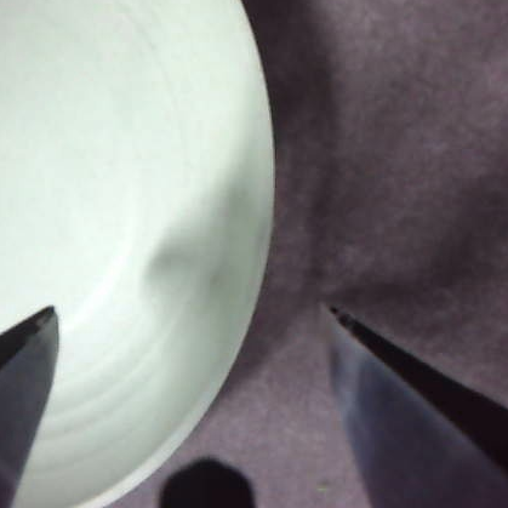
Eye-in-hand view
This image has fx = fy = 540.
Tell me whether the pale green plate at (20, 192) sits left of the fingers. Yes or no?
Yes
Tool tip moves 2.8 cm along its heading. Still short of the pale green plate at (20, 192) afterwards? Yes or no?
Yes
